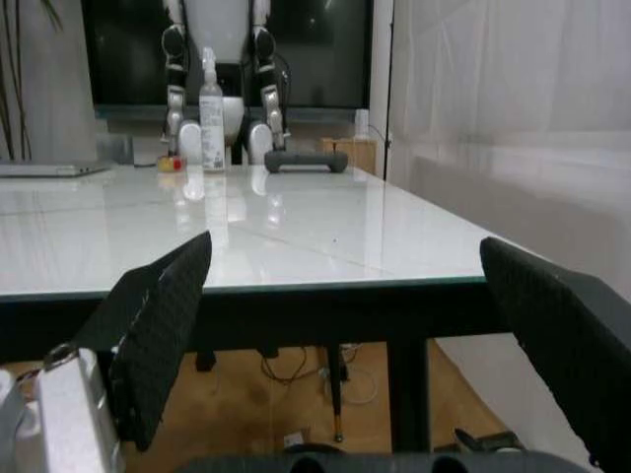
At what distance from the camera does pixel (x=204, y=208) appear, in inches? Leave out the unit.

17.8

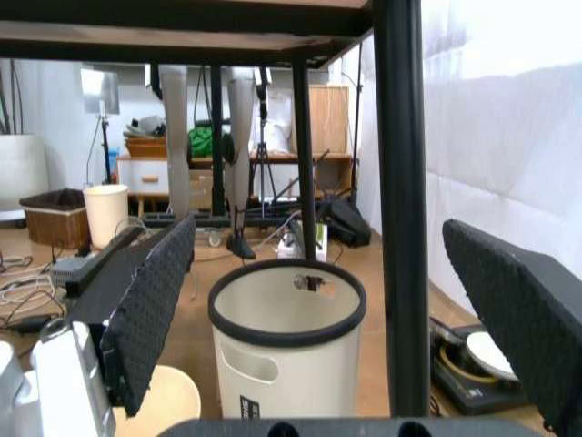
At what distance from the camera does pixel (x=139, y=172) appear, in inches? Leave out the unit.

86.5

